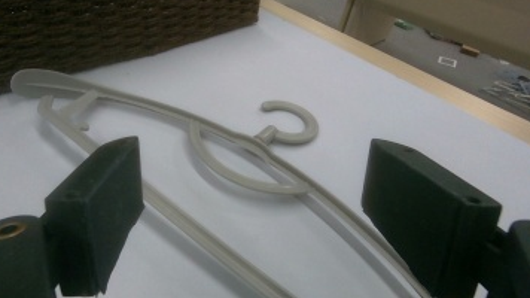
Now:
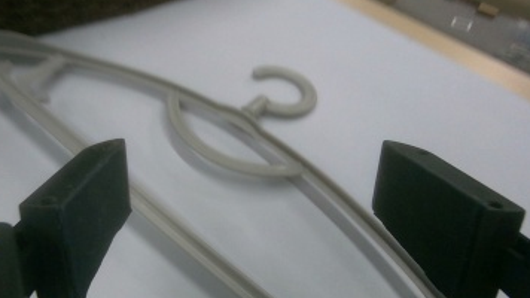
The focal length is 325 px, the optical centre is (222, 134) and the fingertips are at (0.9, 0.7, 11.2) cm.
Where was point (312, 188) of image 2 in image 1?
[318, 205]
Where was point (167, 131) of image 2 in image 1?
[189, 156]
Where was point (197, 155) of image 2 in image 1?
[216, 175]
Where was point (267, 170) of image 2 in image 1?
[277, 188]
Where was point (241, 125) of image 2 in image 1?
[254, 151]
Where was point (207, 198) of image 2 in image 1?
[227, 213]
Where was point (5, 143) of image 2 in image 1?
[46, 165]
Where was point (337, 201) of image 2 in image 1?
[340, 216]
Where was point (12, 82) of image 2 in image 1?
[55, 113]
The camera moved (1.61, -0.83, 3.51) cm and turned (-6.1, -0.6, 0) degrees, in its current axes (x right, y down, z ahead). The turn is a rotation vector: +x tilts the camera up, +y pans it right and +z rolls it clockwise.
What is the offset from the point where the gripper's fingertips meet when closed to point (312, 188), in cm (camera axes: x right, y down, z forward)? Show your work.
Match in image 1: (318, 205)
Lens distortion: small
Without the rotation = (318, 205) rotated by (6.1, 0.6, 0) degrees = (320, 170)
Parallax in y = 170 - 188 = -18 px
Pixels from centre = 170 - 134 = 36 px
Depth = (focal length · move down - pixels from centre · move ahead) / parallax = (325 · (-0.83) - 36 · 3.51) / (-18) = (-269.75 - 126.36) / (-18) = -396.11 / (-18) = 22.0 cm
Right of the camera = (x - centre x) · depth / focal length = (312 - 222) · 22.0 / 325 = 6.1 cm
Down from the camera = (y - centre y) · depth / focal length = (188 - 134) · 22.0 / 325 = 3.7 cm
Offset = (right, down, depth) - fingertips = (6.1, 3.7, 22.0) - (0.9, 0.7, 11.2) = (5.2, 3.0, 10.8) cm
If I closed now, would that point be between the fingertips? no
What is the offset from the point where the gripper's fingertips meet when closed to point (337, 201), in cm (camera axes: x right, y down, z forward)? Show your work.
Match in image 1: (340, 216)
Lens distortion: small
Without the rotation = (340, 216) rotated by (6.1, 0.6, 0) degrees = (341, 180)
Parallax in y = 180 - 201 = -21 px
Pixels from centre = 180 - 134 = 46 px
Depth = (focal length · move down - pixels from centre · move ahead) / parallax = (325 · (-0.83) - 46 · 3.51) / (-21) = (-269.75 - 161.46) / (-21) = -431.21 / (-21) = 20.5 cm
Right of the camera = (x - centre x) · depth / focal length = (337 - 222) · 20.5 / 325 = 7.3 cm
Down from the camera = (y - centre y) · depth / focal length = (201 - 134) · 20.5 / 325 = 4.2 cm
Offset = (right, down, depth) - fingertips = (7.3, 4.2, 20.5) - (0.9, 0.7, 11.2) = (6.4, 3.5, 9.3) cm
If I closed now, would that point be between the fingertips? no
